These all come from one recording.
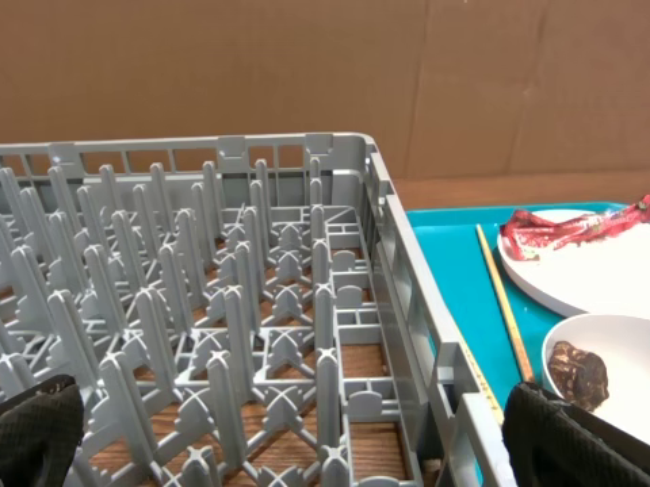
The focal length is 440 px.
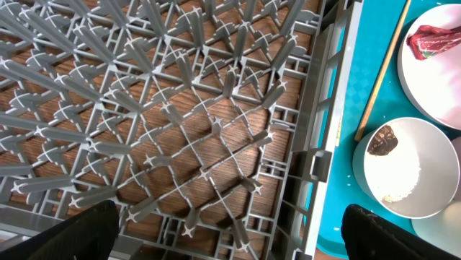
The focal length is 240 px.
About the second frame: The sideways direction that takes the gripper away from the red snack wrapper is left.
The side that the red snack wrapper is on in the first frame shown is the right.
